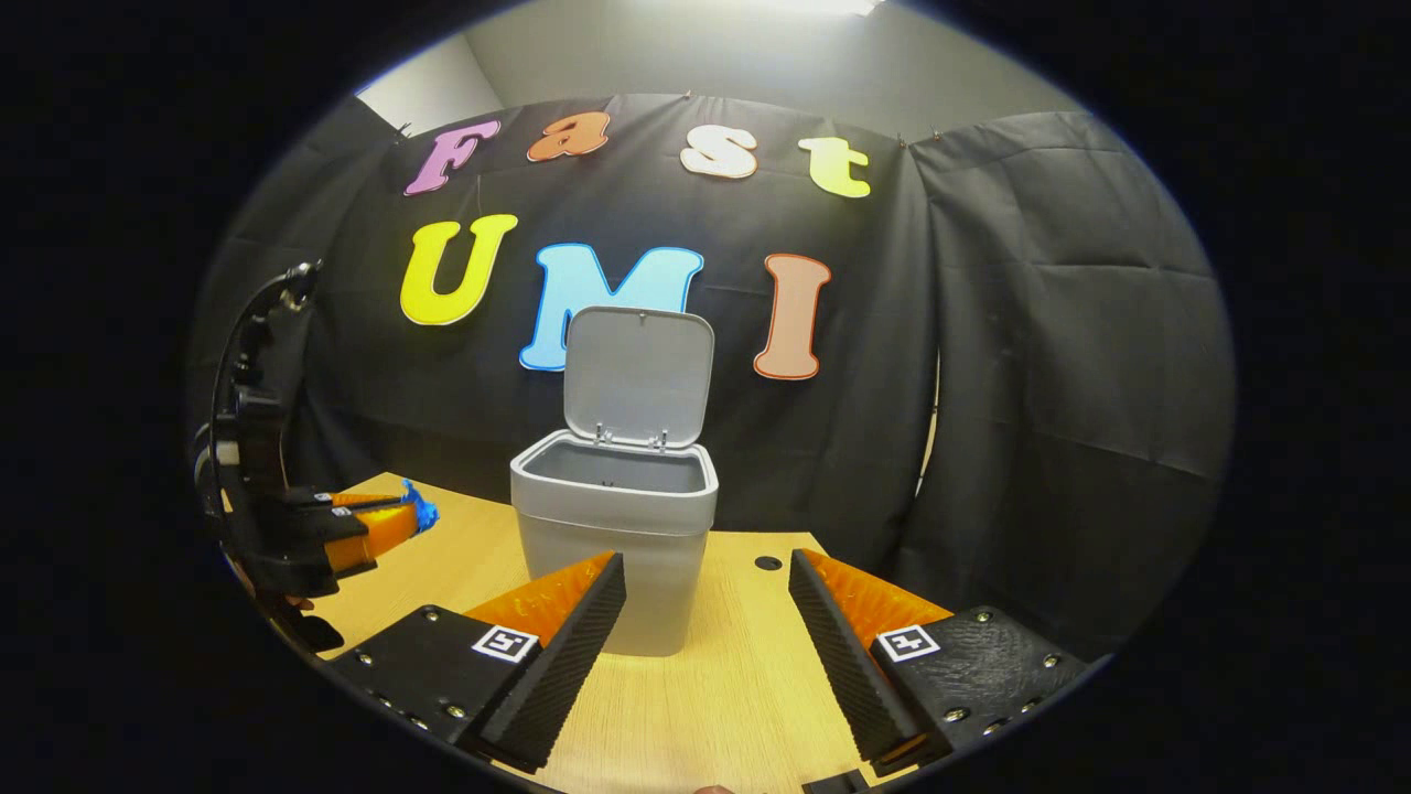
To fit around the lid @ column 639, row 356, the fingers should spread 20 cm.
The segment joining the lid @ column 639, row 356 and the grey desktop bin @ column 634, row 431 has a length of 12 cm.
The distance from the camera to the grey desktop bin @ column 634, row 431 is 48 cm.
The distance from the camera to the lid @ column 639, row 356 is 45 cm.
